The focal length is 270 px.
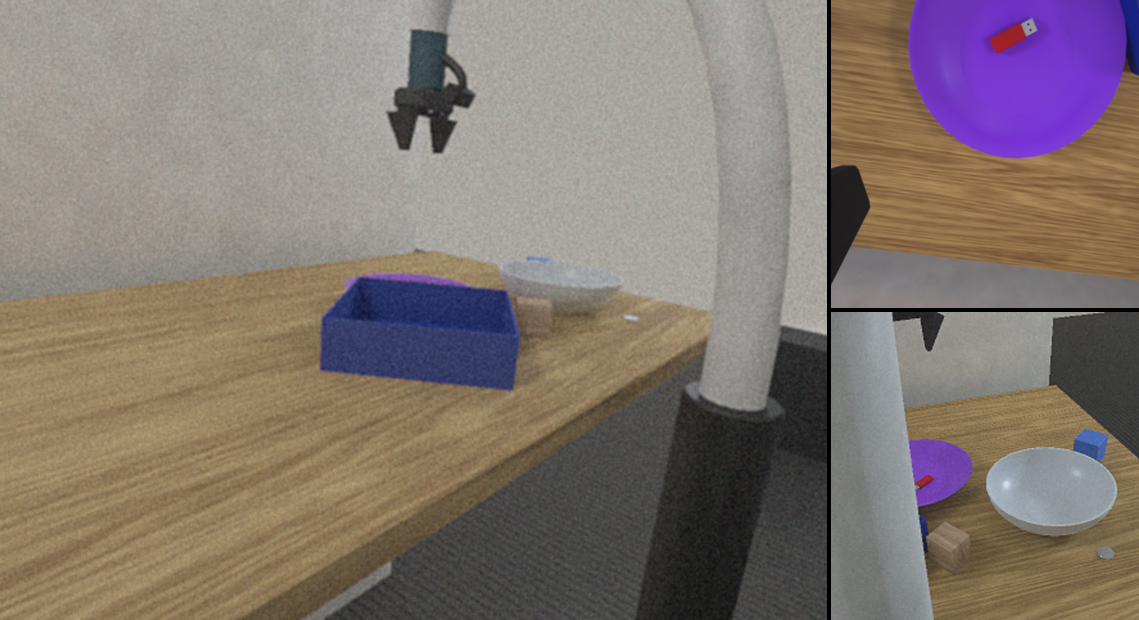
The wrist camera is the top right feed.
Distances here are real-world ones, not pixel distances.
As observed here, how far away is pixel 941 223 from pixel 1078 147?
0.215 m

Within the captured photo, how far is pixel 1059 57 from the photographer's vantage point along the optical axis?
264 millimetres

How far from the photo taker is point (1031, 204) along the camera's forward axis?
356 millimetres

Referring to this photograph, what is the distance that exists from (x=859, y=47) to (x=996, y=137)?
165mm

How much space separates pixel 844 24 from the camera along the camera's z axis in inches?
10.81

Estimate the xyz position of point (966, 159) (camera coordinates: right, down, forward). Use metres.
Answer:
(-0.022, 0.008, 0.333)

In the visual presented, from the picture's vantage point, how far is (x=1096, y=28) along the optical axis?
0.240 metres

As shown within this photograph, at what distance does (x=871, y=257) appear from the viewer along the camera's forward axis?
1.582ft

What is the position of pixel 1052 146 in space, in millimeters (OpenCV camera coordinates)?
(75, -9, 289)

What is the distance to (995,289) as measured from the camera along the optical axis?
0.447 meters

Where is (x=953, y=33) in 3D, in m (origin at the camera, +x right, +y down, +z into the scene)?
(-0.029, -0.116, 0.261)

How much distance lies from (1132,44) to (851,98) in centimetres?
29.3

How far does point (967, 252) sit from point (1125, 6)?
36.3cm

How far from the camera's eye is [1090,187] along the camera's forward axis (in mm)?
336

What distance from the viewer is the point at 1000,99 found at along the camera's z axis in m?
0.289

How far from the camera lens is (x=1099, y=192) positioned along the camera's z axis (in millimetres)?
338

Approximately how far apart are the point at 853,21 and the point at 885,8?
0.036 metres
